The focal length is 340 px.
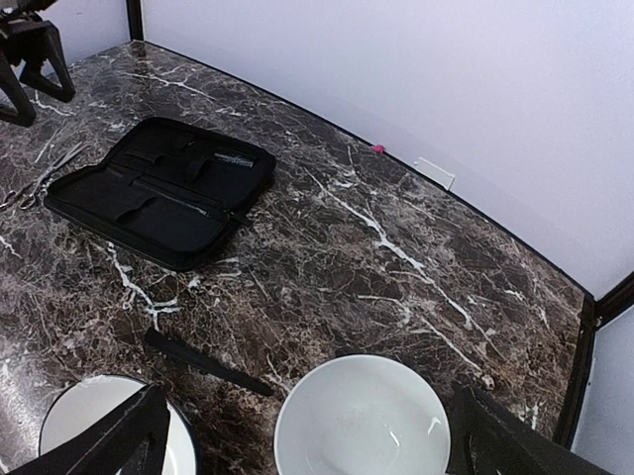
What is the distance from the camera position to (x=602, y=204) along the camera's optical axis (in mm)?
324

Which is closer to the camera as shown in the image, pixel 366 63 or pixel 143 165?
pixel 143 165

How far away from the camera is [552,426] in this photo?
250mm

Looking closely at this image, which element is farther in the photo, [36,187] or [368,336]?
[36,187]

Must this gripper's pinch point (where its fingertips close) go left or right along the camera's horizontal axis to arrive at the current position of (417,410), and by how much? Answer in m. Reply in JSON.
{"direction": "right", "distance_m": 0.076}

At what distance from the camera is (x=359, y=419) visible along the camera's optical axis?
0.750 feet

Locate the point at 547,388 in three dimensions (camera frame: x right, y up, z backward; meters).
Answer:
(0.257, -0.161, -0.278)

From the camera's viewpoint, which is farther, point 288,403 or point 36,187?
point 36,187

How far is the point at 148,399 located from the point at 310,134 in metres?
0.459

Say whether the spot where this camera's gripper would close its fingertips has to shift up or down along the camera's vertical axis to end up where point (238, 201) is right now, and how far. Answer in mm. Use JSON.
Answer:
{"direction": "up", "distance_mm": 93}

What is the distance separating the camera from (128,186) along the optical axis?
0.367 metres

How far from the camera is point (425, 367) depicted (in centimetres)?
28.6

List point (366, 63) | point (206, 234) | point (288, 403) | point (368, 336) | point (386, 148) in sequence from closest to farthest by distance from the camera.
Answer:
point (288, 403), point (368, 336), point (206, 234), point (366, 63), point (386, 148)

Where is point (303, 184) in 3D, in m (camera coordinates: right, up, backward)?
(-0.005, 0.067, -0.419)

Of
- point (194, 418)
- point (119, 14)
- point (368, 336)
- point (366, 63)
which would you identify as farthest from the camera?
point (119, 14)

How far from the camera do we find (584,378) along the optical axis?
0.289 meters

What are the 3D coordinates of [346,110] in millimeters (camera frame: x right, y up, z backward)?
(62, 207, -521)

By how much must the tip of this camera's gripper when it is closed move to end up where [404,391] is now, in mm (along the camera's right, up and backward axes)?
(68, -56, -122)

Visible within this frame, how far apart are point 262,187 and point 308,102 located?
0.244m

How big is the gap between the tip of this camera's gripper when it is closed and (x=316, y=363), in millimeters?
195

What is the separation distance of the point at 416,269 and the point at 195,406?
0.260 m

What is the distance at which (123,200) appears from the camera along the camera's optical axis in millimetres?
348

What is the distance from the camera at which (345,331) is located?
0.994 ft

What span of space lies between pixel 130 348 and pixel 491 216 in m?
0.489

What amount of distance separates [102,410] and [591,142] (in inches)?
21.29

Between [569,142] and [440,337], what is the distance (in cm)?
28.9

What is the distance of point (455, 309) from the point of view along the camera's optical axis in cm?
33.1
